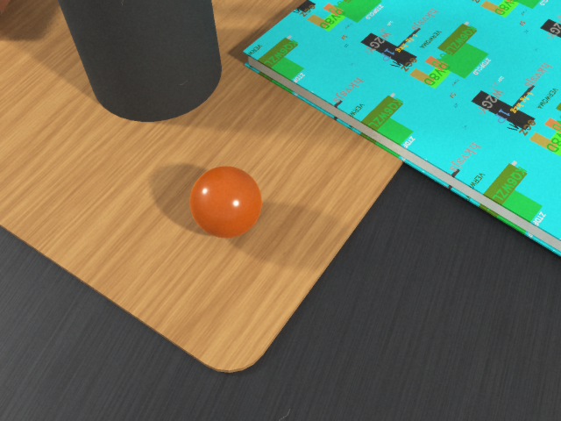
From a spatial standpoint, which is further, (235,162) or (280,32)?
(280,32)

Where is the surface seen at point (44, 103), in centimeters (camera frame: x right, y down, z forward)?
(-12.2, -5.5, 33.9)

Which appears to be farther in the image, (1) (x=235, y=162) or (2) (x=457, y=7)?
(2) (x=457, y=7)

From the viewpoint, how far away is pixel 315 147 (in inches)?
12.44

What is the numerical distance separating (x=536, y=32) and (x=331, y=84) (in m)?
0.112

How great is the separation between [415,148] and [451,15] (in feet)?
0.310

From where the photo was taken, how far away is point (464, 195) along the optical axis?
29.6cm

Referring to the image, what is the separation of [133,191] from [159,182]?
1.3 centimetres

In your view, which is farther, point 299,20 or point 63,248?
point 299,20

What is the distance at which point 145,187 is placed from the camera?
1.007 feet

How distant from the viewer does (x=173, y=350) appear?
26.4 cm

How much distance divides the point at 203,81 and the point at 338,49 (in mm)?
71

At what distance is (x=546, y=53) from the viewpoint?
33.1cm

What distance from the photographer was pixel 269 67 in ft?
1.094

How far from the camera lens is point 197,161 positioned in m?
0.314

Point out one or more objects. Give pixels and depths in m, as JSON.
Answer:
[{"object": "ball", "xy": [225, 202], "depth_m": 0.266}]

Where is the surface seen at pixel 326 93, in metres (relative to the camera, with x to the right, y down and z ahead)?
(0.022, -0.057, 0.322)

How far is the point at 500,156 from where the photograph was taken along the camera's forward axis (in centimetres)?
29.6
